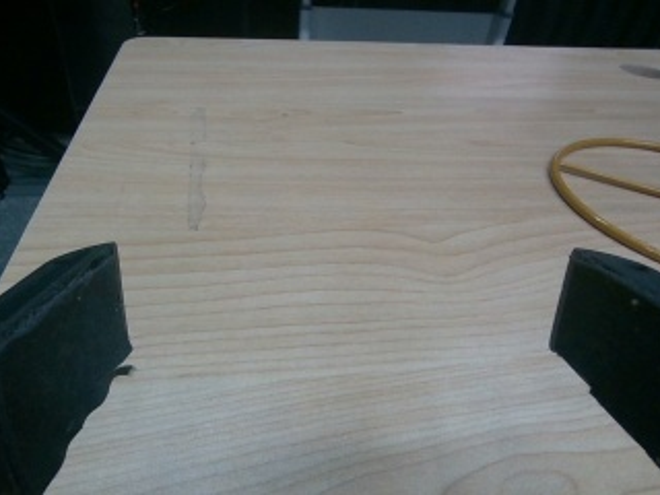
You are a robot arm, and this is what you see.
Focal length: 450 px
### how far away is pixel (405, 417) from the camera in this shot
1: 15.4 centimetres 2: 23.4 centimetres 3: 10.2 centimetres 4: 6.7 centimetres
1

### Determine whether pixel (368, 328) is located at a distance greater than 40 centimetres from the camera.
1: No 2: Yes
1

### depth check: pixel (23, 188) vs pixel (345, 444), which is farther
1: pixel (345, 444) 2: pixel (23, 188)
2

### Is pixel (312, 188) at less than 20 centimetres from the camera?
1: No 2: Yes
1

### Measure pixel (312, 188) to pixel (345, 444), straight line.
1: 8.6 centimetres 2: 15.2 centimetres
2

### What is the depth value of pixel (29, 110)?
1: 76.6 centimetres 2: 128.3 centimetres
2

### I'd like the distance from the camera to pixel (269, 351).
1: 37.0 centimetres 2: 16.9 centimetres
2

